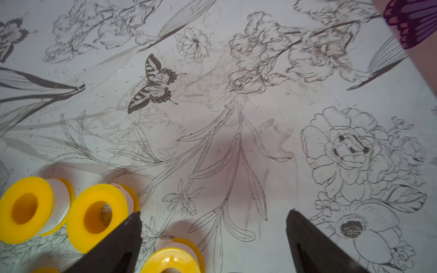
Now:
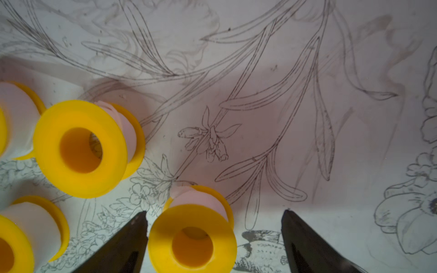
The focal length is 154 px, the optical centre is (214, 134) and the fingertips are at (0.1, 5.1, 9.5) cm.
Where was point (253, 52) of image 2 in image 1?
[205, 144]
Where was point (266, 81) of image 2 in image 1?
[214, 159]
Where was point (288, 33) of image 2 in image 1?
[223, 132]
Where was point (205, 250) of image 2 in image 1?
out of view
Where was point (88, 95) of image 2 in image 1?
[105, 180]
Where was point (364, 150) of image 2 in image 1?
[283, 194]
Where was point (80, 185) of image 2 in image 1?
[92, 243]
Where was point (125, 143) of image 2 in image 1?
[127, 208]
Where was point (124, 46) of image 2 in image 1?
[131, 149]
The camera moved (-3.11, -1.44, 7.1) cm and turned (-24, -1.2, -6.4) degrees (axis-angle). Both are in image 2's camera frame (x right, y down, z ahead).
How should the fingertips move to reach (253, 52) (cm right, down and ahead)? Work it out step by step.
Same point in image 1: (205, 144)
Lens distortion: small
With the camera's turn undone = (205, 144) rotated by (24, 1.2, 6.4) degrees = (210, 76)
Parallax in x = 210 - 253 = -43 px
Pixels from centre = 210 - 214 = -4 px
Depth = (focal length * move right - pixels from centre * move ahead) / parallax = (154 * (-3.11) - (-4) * 7.1) / (-43) = (-478.94 - (-28.4)) / (-43) = -450.54 / (-43) = 10.5 cm
Right of the camera: about 2.7 cm
Down from the camera: about -5.2 cm
Offset = (right, down, depth) - fingertips = (2.7, -5.2, 10.5) - (0.1, 5.1, 9.5) = (2.6, -10.3, 1.0) cm
Between the fingers? no
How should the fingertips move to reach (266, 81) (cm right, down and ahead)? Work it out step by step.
Same point in image 1: (214, 159)
Lens distortion: small
With the camera's turn undone = (214, 159) rotated by (24, 1.2, 6.4) degrees = (218, 94)
Parallax in x = 218 - 266 = -48 px
Pixels from centre = 218 - 214 = 4 px
Depth = (focal length * move right - pixels from centre * move ahead) / parallax = (154 * (-3.11) - 4 * 7.1) / (-48) = (-478.94 - 28.4) / (-48) = -507.34 / (-48) = 10.6 cm
Right of the camera: about 3.6 cm
Down from the camera: about -3.4 cm
Offset = (right, down, depth) - fingertips = (3.6, -3.4, 10.6) - (0.1, 5.1, 9.5) = (3.5, -8.5, 1.1) cm
Between the fingers? no
